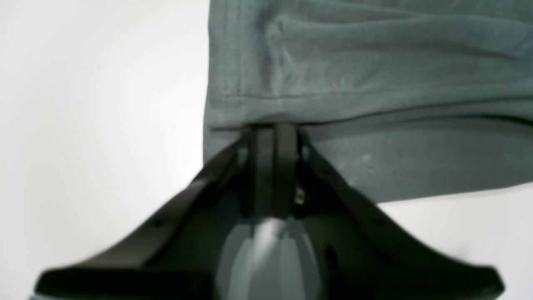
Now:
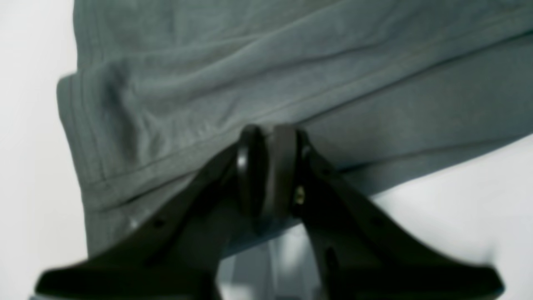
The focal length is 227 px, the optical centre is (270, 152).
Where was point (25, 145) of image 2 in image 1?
[137, 109]
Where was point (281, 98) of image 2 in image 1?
[428, 166]
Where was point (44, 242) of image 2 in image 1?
[126, 224]
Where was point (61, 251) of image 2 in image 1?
hidden
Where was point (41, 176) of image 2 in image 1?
[146, 150]
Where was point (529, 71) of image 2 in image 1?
out of view
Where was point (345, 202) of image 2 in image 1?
on the gripper
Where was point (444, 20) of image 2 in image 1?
out of view
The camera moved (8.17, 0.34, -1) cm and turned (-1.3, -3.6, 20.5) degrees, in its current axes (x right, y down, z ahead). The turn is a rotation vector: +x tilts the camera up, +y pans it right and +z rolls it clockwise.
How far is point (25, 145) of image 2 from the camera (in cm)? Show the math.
Same point in image 1: (137, 109)
Lens distortion: too large to triangulate
Depth by eye ≈ 13.5 cm
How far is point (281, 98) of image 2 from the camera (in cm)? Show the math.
Same point in image 1: (428, 166)
Lens distortion: small
With the camera's turn undone = (428, 166) rotated by (1.3, 3.6, -20.5) degrees = (444, 100)
Parallax in x = 444 − 281 = 163 px
Pixels from centre = 444 − 270 = 174 px
Depth = (focal length × move right − pixels from centre × move ahead) / parallax = (227 × 8.17 − 174 × (-1)) / 163 = (1854.59 − (-174)) / 163 = 2028.59 / 163 = 12.4 cm
